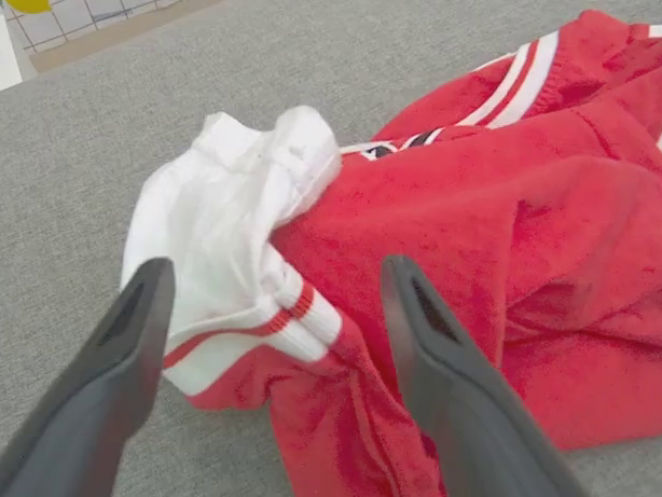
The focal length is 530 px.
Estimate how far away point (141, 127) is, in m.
0.274
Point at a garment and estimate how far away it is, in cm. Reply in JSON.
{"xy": [605, 348], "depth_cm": 16.4}
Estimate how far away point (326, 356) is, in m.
0.122
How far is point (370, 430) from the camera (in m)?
0.130
